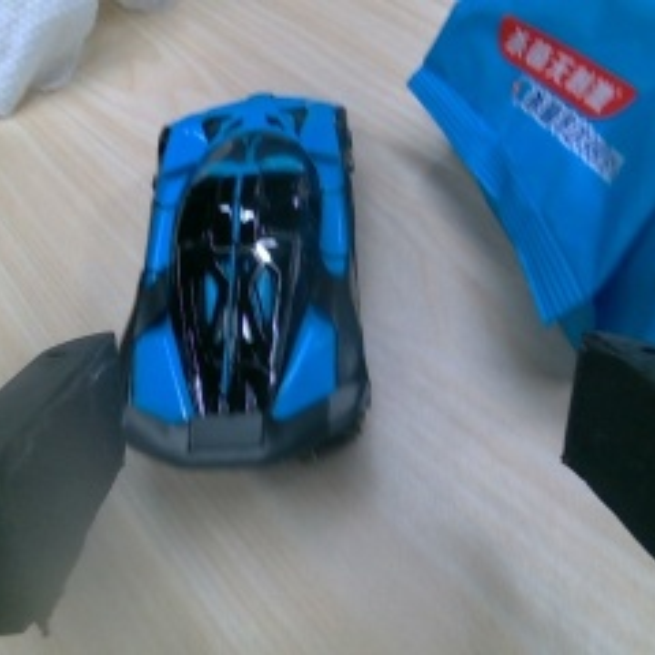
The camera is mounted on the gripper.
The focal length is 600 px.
<question>Pushed sideways the long way to the frame's border, which border does the wipe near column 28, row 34 hit, left or right?
A) right
B) left</question>
<answer>A</answer>
<question>Knock the car into the wipe: which way does the wipe go on camera, right or left?
A) right
B) left</question>
<answer>B</answer>
<question>If the photo is rotated 90 degrees clockwise, which ends up farther right: the car or the wipe?
A) the wipe
B) the car</question>
<answer>A</answer>
